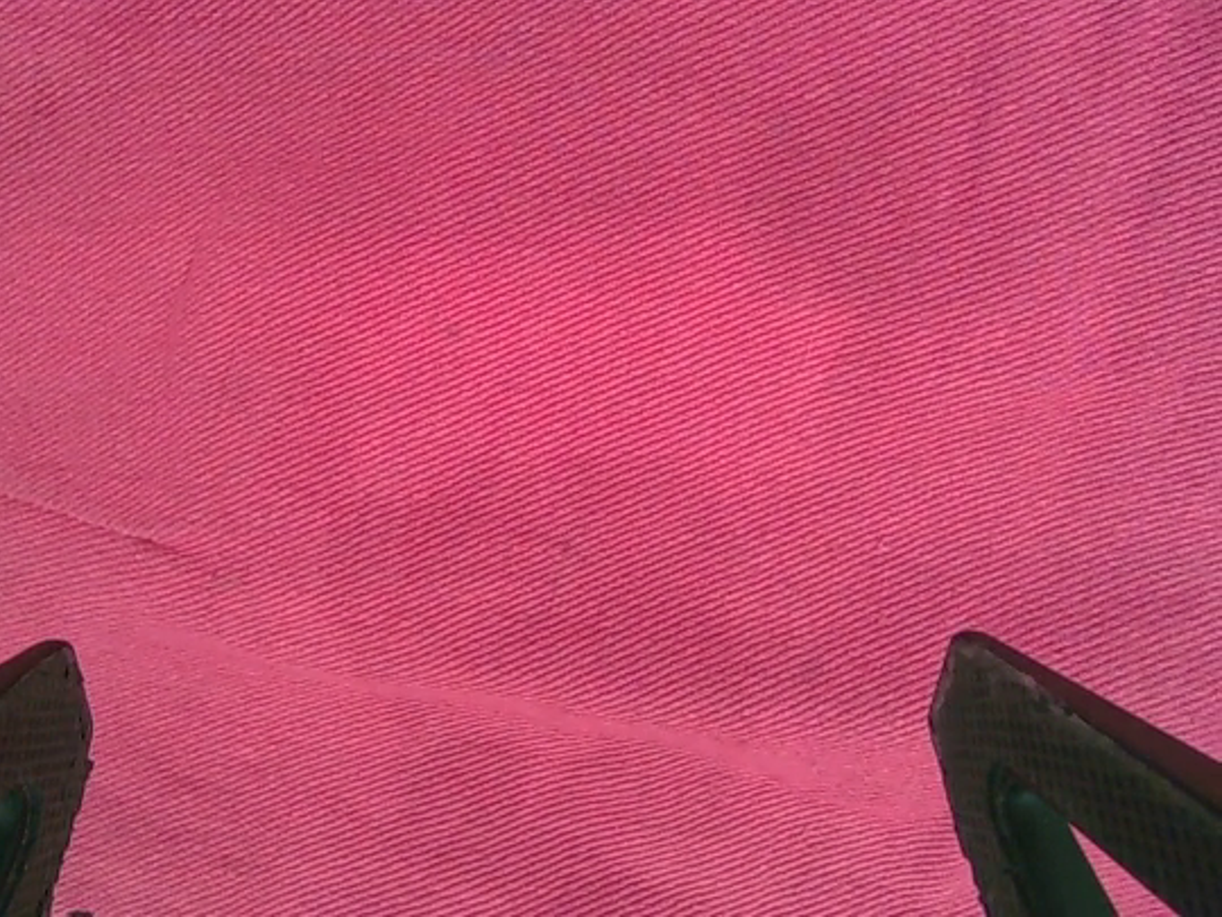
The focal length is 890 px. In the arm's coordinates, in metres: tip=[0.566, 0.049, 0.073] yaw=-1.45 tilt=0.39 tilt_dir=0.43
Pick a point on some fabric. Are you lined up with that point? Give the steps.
Fabric: pixel (510, 318)
Spot straight below the gripper: (552, 533)
Gap right in the image ≈ -0.006 m
Gap up in the image ≈ 0.038 m
Image right, in the arm's axes = (cos(yaw), sin(yaw)) = (cos(-1.45), sin(-1.45)) = (0.121, -0.993)
Image up, in the arm's axes = (-sin(yaw), cos(yaw)) = (0.993, 0.121)
Move = gap right × image right + gap up × image up = -0.006 × (0.121, -0.993) + 0.038 × (0.993, 0.121) = (0.037, 0.011) m
Goal = tip + move = (0.566, 0.049) + (0.037, 0.011) = (0.603, 0.060) m
Distance to move = √(0.037² + 0.011²) = 0.039 m
Lined up (within 0.02 m)? 0.039 ≥ 0.02, so no
